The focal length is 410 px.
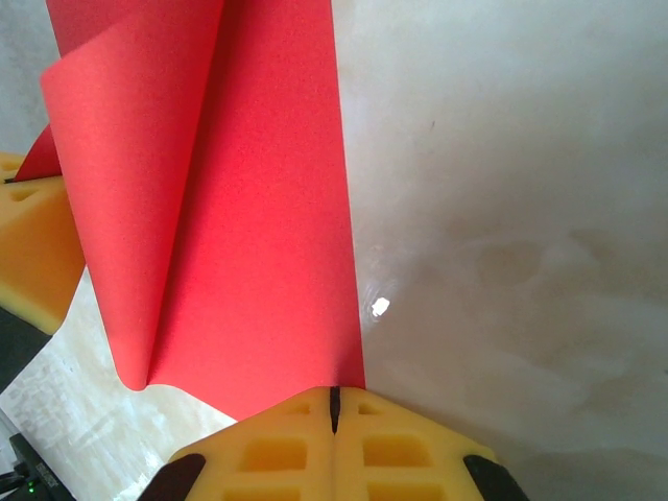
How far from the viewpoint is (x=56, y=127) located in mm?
84

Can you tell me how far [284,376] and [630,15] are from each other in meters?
0.094

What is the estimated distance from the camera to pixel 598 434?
0.199ft

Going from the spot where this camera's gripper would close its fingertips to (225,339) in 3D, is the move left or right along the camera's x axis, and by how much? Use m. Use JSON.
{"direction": "left", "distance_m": 0.031}

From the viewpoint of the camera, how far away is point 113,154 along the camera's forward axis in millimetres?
83

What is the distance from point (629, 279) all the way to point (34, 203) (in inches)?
4.77

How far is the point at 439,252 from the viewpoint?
67 mm

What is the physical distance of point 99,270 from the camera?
0.345 ft

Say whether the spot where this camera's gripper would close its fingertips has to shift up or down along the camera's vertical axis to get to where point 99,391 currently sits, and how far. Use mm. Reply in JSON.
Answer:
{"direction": "down", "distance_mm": 37}

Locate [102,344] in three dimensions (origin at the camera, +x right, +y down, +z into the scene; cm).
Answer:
(-10.6, 4.1, 18.7)

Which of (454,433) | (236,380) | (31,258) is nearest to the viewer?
(454,433)

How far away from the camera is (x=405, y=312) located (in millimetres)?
75

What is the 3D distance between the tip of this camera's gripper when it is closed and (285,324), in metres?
0.023

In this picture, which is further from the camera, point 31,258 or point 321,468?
point 31,258

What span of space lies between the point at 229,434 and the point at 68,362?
0.707ft

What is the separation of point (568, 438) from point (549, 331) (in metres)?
0.018

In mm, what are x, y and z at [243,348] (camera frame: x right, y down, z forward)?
(-25, 25, 111)

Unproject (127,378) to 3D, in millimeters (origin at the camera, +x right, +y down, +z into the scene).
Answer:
(-72, 43, 142)

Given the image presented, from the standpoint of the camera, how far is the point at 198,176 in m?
0.097

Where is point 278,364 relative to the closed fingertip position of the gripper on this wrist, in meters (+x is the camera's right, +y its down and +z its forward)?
(-0.015, -0.007, 0.011)

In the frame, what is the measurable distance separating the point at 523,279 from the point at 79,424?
30.3 centimetres

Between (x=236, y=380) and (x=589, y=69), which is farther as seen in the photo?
(x=236, y=380)

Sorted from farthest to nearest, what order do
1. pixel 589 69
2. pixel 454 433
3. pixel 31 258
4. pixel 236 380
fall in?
pixel 236 380
pixel 31 258
pixel 454 433
pixel 589 69

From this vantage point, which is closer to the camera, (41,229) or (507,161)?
(507,161)

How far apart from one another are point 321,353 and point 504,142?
0.192 ft

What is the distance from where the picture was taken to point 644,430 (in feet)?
0.185

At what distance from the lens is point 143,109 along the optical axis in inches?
3.05
